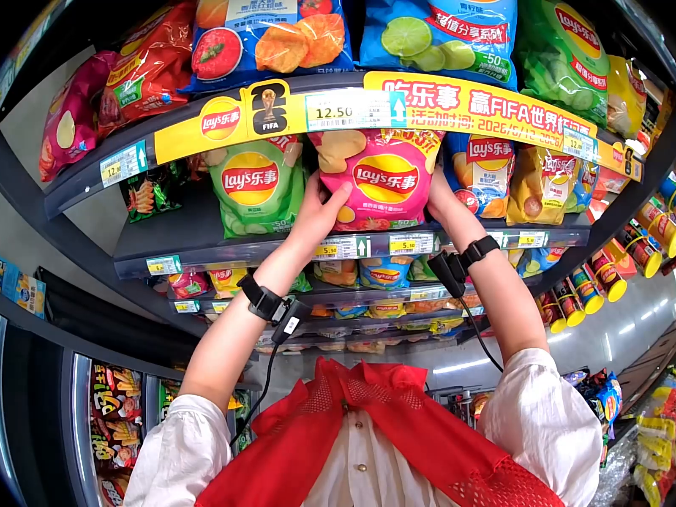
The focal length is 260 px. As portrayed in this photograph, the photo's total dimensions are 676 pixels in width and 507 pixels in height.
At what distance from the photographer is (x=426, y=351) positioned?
4.500ft

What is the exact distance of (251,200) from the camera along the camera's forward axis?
0.344 meters

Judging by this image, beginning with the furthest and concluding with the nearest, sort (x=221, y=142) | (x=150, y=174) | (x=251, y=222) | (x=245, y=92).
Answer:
(x=150, y=174) > (x=251, y=222) > (x=221, y=142) > (x=245, y=92)

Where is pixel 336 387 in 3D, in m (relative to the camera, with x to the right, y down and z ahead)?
(-0.004, 0.222, 0.392)

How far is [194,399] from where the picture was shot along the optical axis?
227 mm

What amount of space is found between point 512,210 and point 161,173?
0.707 m

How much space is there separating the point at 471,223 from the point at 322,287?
40.3cm

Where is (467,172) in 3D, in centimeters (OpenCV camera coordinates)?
(19.8, -12.8, 35.3)

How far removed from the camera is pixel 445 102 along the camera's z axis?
212 millimetres

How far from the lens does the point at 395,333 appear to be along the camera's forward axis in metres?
1.096

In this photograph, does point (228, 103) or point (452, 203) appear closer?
point (228, 103)

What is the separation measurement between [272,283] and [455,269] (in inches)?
9.59

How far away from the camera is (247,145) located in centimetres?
30.1

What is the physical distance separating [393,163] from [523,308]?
0.774 ft

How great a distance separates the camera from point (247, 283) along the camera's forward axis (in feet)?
1.019

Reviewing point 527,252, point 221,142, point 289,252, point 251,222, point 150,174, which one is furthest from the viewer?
point 527,252

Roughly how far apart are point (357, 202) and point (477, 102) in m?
0.200

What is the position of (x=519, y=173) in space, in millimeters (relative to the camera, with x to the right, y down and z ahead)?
(321, -150, 367)

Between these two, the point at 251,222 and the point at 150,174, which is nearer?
the point at 251,222

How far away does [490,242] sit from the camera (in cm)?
32.2

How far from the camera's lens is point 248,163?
31.4 centimetres

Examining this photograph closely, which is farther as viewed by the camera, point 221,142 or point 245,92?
point 221,142

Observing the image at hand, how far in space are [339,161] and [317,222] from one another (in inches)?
3.17
